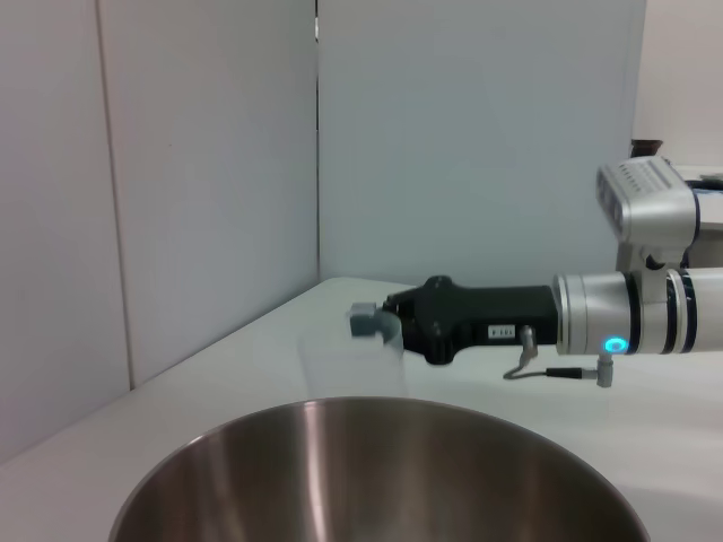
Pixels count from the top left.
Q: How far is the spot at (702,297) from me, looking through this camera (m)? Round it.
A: 0.45
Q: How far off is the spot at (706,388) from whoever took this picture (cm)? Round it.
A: 62
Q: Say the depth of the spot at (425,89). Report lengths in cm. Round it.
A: 88
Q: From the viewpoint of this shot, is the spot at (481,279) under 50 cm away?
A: Nope
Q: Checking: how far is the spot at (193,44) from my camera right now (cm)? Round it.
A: 64
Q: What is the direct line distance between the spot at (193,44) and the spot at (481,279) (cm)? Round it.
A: 48
